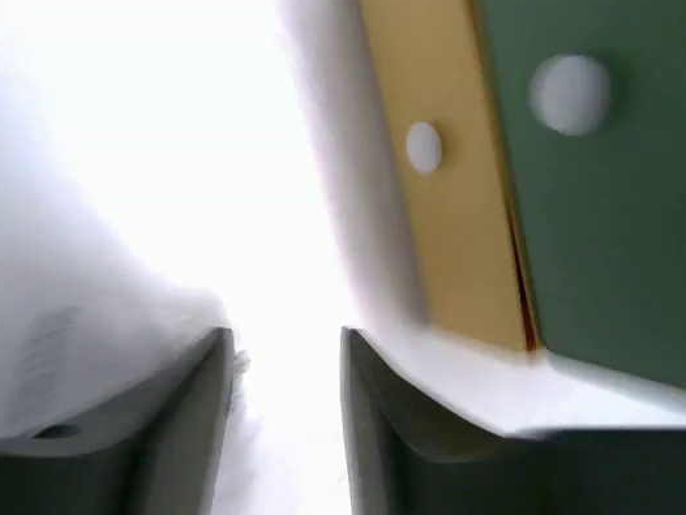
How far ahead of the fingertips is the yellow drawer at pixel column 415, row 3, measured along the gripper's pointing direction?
5.6 inches
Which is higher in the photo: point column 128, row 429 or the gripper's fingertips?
the gripper's fingertips
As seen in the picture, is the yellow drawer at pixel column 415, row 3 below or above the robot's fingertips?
above
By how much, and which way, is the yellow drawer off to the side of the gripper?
right: 2.0 inches
